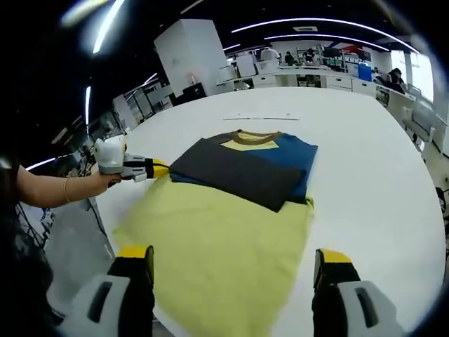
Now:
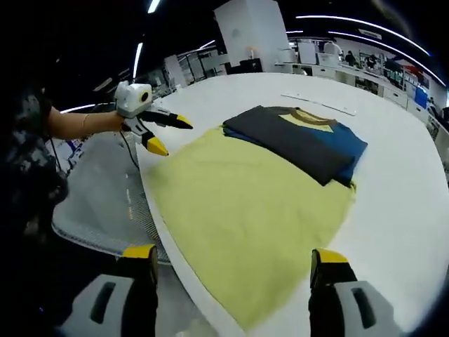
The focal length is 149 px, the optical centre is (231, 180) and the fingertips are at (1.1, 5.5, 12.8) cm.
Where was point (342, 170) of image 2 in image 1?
[295, 188]
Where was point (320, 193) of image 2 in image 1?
[275, 221]
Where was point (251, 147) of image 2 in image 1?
[199, 189]
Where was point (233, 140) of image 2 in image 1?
[181, 186]
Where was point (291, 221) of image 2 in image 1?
[251, 259]
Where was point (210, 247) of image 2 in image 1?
[185, 301]
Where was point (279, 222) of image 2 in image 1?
[240, 264]
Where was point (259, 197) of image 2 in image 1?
[216, 243]
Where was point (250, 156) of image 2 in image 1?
[199, 199]
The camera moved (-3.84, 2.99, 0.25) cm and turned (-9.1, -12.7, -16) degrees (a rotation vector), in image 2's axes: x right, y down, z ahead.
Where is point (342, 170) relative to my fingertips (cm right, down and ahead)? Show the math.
Match in image 1: (295, 188)
Lens distortion: too large to triangulate
Estimated depth ≈ 19.1 cm
Right of the camera ≈ 18.0 cm
Down from the camera ≈ -1.6 cm
From the fingertips = (right, down, depth) - fingertips = (18.0, -1.6, 19.1) - (1.1, 5.5, 12.8) = (16.9, -7.1, 6.3) cm
Is that point where the fingertips would close? no
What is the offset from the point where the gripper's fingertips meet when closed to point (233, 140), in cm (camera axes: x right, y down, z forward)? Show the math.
Match in image 1: (181, 186)
Lens distortion: too large to triangulate
Estimated depth ≈ 32.9 cm
Right of the camera ≈ 0.6 cm
Down from the camera ≈ -9.0 cm
From the fingertips = (right, down, depth) - fingertips = (0.6, -9.0, 32.9) - (1.1, 5.5, 12.8) = (-0.5, -14.5, 20.1) cm
Is that point where the fingertips would close? no
